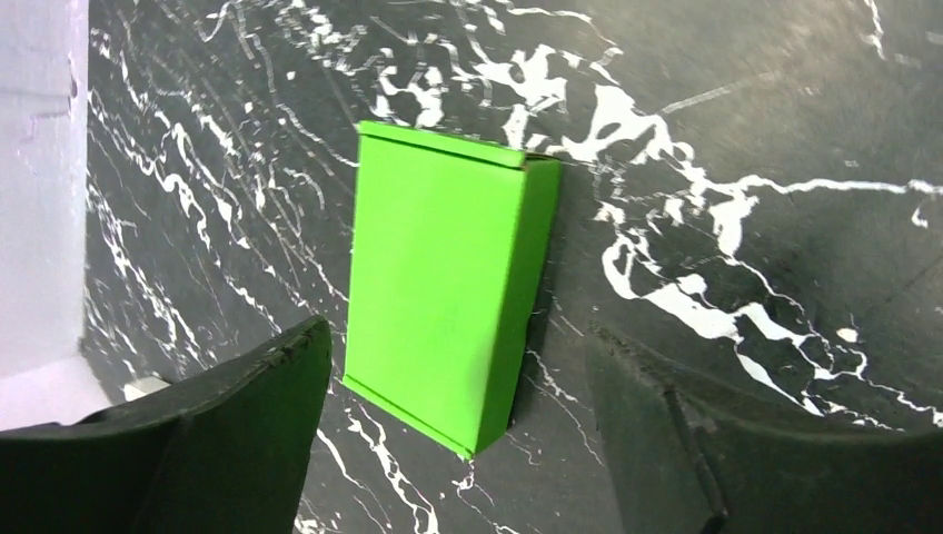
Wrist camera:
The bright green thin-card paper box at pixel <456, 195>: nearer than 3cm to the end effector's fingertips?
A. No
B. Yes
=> A.
